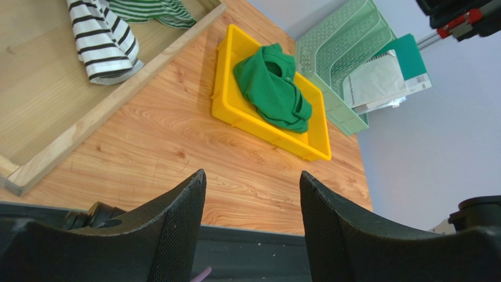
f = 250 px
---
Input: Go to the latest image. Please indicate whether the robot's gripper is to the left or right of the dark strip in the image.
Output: Right.
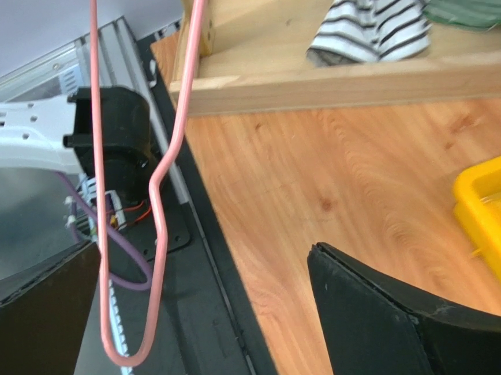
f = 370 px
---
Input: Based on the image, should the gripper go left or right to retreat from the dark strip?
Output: Left.
